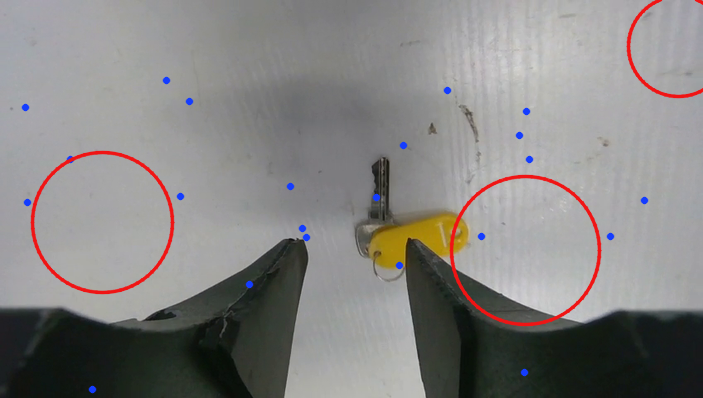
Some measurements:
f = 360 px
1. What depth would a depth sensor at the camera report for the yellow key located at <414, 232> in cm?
That's 16.2cm.
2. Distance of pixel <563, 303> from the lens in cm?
Roughly 17.1cm.
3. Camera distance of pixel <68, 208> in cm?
Roughly 19.2cm from the viewpoint.
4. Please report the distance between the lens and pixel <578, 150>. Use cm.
14.1cm.
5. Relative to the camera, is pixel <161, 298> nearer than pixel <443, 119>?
no
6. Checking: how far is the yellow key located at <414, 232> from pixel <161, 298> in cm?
It's about 15.4cm.
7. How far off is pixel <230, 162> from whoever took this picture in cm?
16.6cm from the camera.
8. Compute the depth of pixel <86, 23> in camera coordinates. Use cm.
Pixel <86, 23> sits about 15.0cm away.
